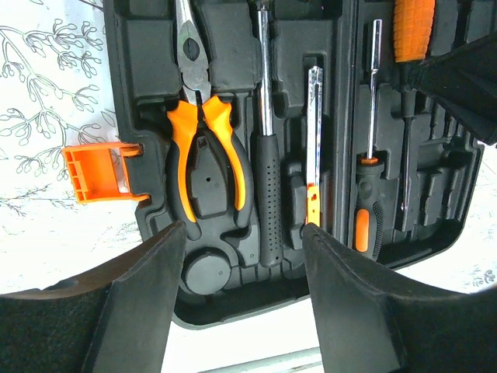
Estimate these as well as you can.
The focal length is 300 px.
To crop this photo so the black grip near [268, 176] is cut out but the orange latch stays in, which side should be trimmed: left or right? right
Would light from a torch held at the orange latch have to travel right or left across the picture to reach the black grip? right
